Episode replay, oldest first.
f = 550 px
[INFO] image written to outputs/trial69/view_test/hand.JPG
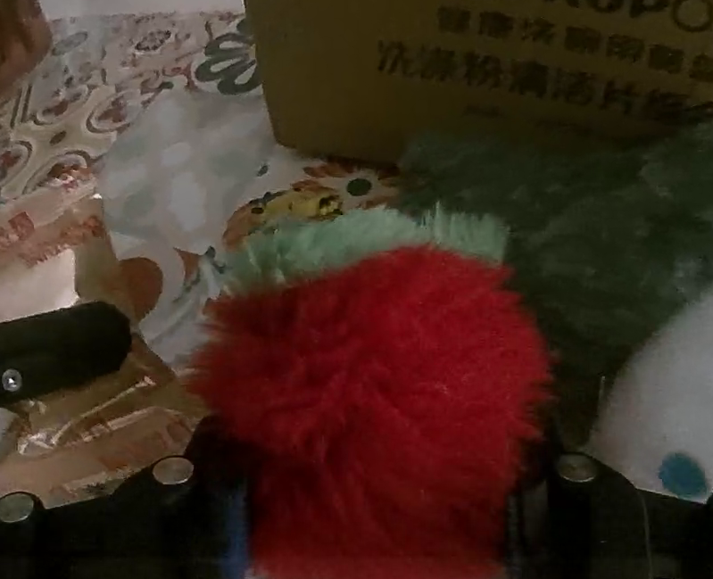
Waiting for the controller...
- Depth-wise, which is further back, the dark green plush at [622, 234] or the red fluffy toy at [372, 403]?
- The dark green plush.
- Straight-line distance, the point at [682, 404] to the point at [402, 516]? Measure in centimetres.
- 6.4 centimeters.
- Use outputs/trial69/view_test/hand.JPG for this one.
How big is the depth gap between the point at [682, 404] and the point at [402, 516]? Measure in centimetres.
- 2.1 centimeters.
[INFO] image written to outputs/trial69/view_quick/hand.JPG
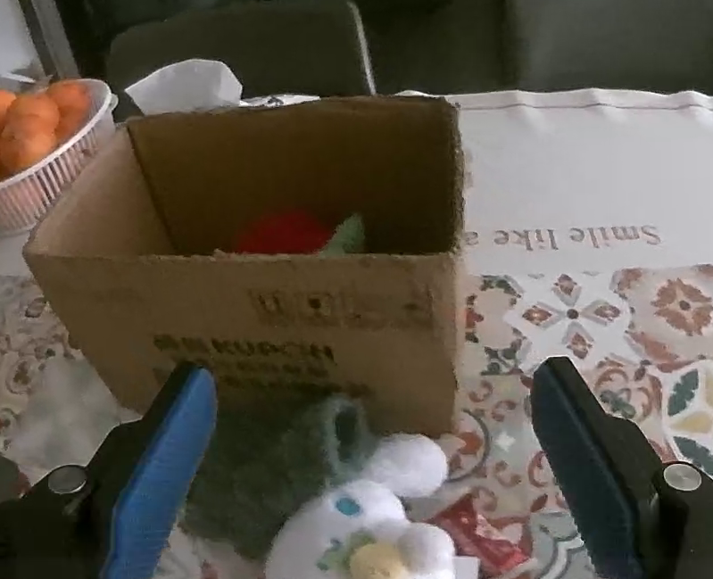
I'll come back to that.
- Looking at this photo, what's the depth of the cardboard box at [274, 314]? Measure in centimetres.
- 25.4 centimeters.
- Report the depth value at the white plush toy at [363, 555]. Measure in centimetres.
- 22.7 centimeters.
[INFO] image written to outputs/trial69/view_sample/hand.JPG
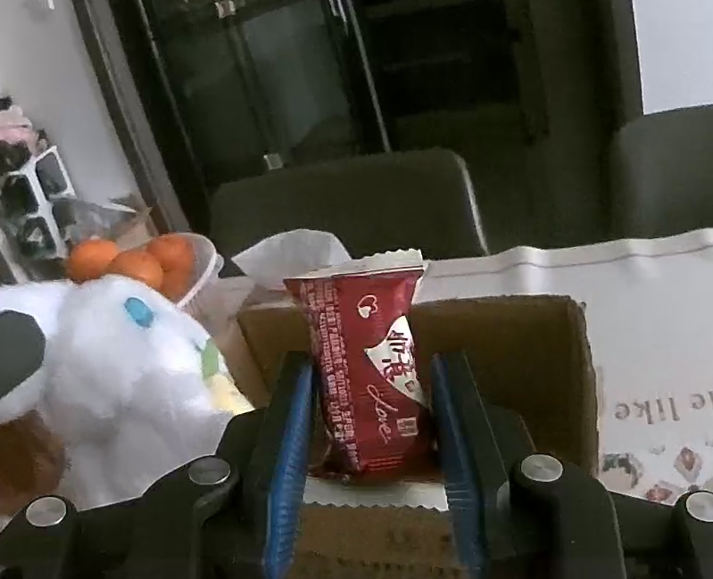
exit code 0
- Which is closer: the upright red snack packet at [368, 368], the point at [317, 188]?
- The upright red snack packet at [368, 368].
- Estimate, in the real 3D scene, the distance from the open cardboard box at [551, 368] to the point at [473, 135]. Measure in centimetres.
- 139.4 centimeters.
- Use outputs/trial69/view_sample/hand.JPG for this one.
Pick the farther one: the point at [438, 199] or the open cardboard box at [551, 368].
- The point at [438, 199].
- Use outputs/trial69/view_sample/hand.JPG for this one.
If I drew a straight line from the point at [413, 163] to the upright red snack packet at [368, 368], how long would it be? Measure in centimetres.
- 56.9 centimeters.
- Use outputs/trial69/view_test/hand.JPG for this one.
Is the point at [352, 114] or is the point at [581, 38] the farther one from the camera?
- The point at [352, 114].
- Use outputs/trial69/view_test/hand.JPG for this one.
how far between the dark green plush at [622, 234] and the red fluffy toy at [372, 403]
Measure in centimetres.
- 8.1 centimeters.
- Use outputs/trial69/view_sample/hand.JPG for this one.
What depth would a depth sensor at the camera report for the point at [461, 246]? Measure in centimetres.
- 65.2 centimeters.
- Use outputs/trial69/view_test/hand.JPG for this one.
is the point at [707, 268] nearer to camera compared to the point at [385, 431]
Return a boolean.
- False
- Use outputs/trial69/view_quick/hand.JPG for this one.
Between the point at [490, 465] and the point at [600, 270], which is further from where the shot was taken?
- The point at [600, 270].
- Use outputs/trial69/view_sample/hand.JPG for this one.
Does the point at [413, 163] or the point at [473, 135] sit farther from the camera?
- The point at [473, 135].
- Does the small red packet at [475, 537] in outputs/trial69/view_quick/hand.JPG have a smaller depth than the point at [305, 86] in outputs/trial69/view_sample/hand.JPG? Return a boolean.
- True
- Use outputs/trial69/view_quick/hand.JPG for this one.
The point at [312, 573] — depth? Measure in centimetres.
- 22.9 centimeters.
